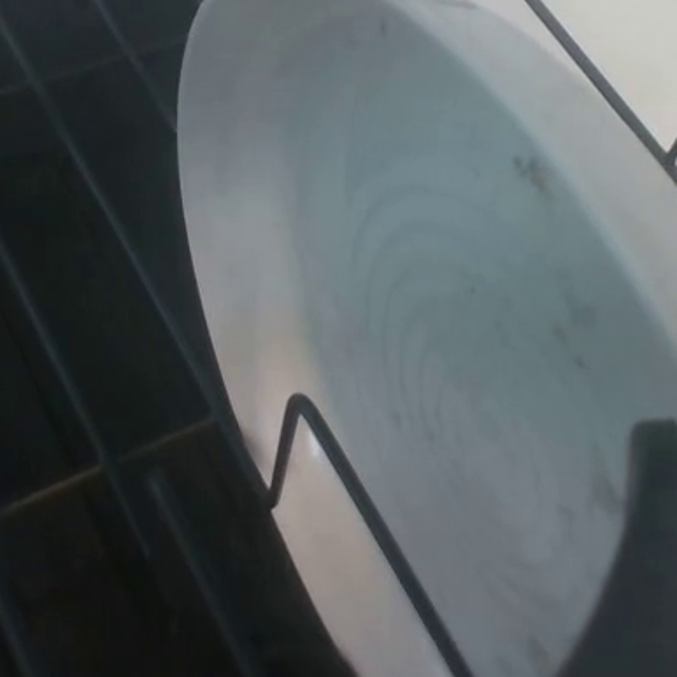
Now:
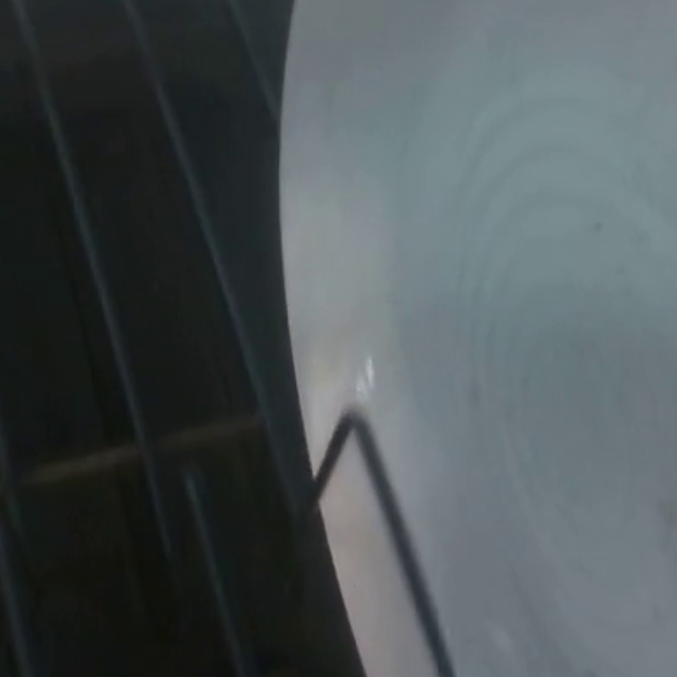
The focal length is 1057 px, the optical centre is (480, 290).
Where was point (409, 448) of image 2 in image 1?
[356, 435]
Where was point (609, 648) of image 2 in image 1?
[550, 610]
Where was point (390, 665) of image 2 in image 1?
[358, 646]
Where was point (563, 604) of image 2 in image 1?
[508, 572]
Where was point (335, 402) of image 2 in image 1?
[282, 397]
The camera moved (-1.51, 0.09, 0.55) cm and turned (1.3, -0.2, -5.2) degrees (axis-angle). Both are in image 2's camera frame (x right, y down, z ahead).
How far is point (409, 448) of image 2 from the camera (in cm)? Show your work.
Match in image 1: (356, 435)
Lens distortion: small
Corrected for the turn = (356, 435) rotated by (-1.3, 0.2, 5.2) degrees = (346, 448)
Parallax in x = 346 - 409 = -63 px
Pixels from centre = 346 - 480 = -134 px
Depth = (focal length × move right - pixels from centre × move ahead) / parallax = (1057 × (-1.51) - (-134) × 0.55) / (-63) = (-1596.07 - (-73.7)) / (-63) = -1522.37 / (-63) = 24.2 cm
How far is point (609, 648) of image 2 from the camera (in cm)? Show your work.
Match in image 1: (550, 610)
Lens distortion: small
Corrected for the turn = (550, 610) rotated by (-1.3, 0.2, 5.2) degrees = (524, 642)
Parallax in x = 524 - 609 = -85 px
Pixels from centre = 524 - 480 = 44 px
Depth = (focal length × move right - pixels from centre × move ahead) / parallax = (1057 × (-1.51) - 44 × 0.55) / (-85) = (-1596.07 - 24.2) / (-85) = -1620.27 / (-85) = 19.1 cm
